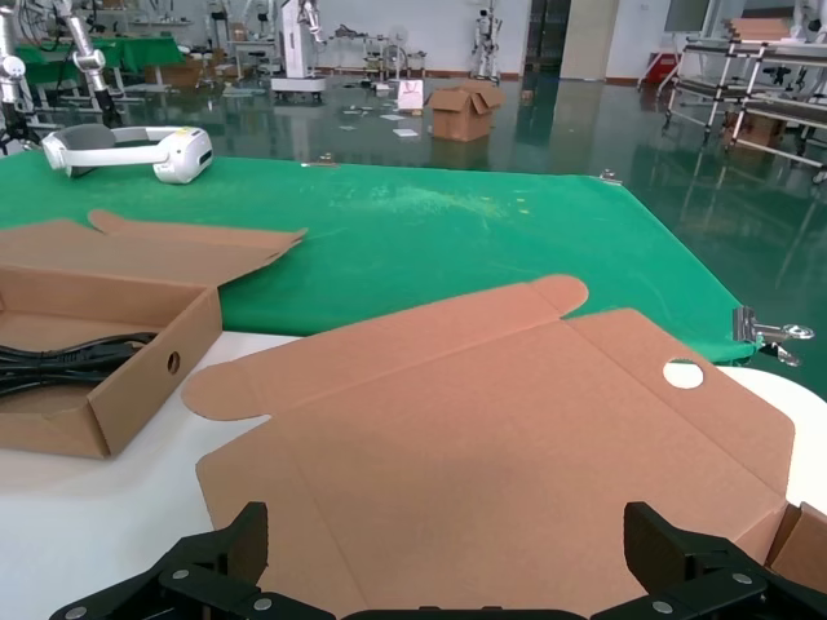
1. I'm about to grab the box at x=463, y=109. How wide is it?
18.7 in.
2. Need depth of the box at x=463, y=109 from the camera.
130.9 in.
